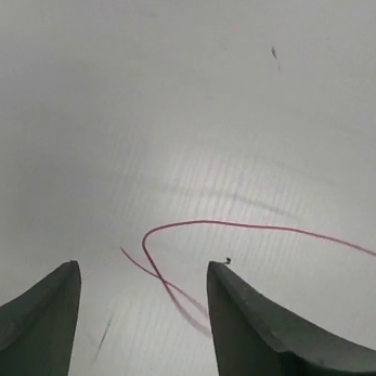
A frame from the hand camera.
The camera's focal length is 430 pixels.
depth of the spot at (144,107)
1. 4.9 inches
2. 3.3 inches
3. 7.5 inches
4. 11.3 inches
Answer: 4
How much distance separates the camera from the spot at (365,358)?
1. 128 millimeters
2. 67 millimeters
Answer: 2
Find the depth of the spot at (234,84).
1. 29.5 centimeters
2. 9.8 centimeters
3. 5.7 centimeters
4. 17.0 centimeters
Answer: 1
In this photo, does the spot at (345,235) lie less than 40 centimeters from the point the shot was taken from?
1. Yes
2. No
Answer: 1
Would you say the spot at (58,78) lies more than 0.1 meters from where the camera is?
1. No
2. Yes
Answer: 2
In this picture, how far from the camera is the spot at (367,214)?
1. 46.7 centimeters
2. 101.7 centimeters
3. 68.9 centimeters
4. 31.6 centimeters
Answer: 4
